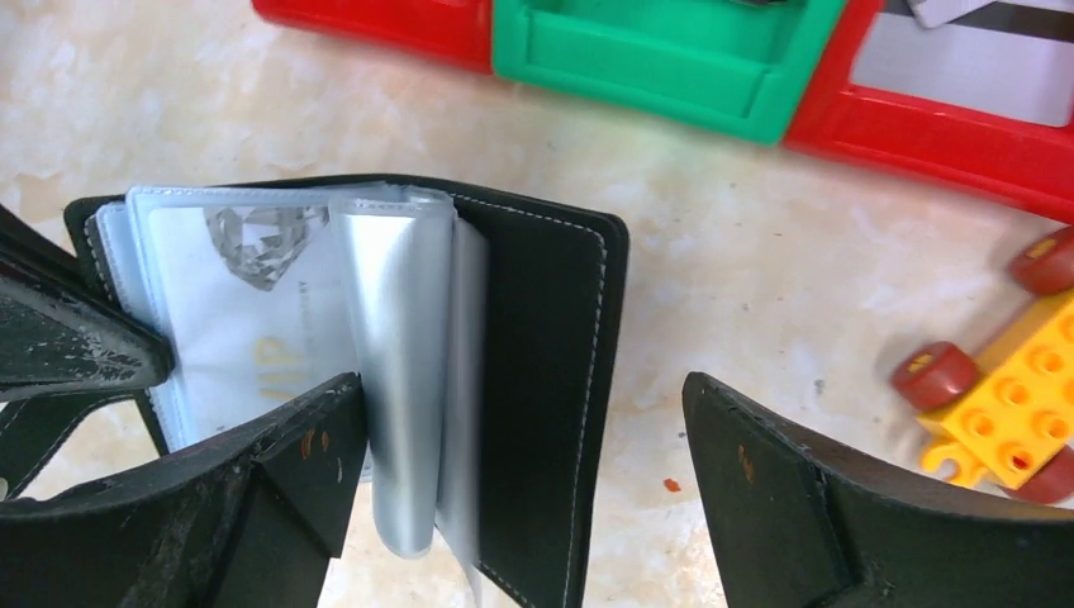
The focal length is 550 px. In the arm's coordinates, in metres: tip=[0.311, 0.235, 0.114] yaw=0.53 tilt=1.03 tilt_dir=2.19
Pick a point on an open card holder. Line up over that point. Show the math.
Open card holder: at (545, 317)
Going straight down, the gripper lands at: (522, 383)
Error right in the picture ≈ 0.008 m
Error up in the picture ≈ 0.015 m
Picture right, in the arm's axes = (cos(yaw), sin(yaw)) = (cos(0.53), sin(0.53)) = (0.863, 0.506)
Picture up, in the arm's axes = (-sin(yaw), cos(yaw)) = (-0.506, 0.863)
Move = error right × picture right + error up × picture up = 0.008 × (0.863, 0.506) + 0.015 × (-0.506, 0.863) = (-0.001, 0.017) m
Goal = tip + move = (0.311, 0.235) + (-0.001, 0.017) = (0.310, 0.252) m
Length of the move = √((-0.001)² + 0.017²) = 0.017 m
Lined up before the move (within 0.02 m)? 0.017 < 0.02, so yes
